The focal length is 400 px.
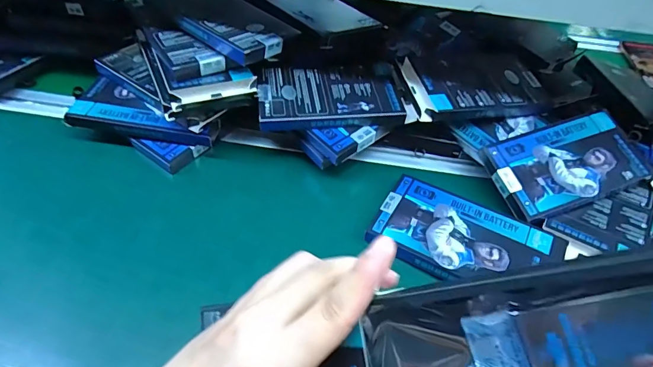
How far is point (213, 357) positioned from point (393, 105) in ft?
1.13

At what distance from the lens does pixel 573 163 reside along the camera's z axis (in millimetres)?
448

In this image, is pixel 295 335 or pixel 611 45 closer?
pixel 295 335

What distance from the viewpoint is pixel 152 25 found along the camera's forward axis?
1.556 feet

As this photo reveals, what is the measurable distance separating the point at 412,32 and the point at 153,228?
0.41m

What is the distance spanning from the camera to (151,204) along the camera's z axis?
1.433 feet

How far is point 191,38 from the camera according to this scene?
454 millimetres

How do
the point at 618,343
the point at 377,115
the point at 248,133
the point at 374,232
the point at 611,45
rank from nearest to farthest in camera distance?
the point at 618,343
the point at 374,232
the point at 377,115
the point at 248,133
the point at 611,45

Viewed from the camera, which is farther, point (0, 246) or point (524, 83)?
point (524, 83)

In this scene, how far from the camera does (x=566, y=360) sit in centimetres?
16.5

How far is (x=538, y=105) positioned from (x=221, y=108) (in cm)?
37.8

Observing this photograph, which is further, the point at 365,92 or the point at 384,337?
the point at 365,92

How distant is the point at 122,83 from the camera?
490mm

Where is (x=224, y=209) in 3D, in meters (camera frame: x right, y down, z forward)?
(-0.115, 0.029, 0.457)

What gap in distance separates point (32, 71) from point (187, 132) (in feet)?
0.86

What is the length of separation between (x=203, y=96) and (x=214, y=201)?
0.383ft

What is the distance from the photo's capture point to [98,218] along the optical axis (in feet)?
1.40

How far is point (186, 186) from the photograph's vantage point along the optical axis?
1.511ft

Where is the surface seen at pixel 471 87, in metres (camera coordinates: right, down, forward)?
(0.172, -0.113, 0.477)

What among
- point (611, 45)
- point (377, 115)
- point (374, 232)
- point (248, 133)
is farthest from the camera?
point (611, 45)

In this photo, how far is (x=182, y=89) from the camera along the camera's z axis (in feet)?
1.40

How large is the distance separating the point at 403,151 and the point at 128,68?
1.159 feet

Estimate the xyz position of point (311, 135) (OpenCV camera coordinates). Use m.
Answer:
(-0.017, -0.054, 0.455)
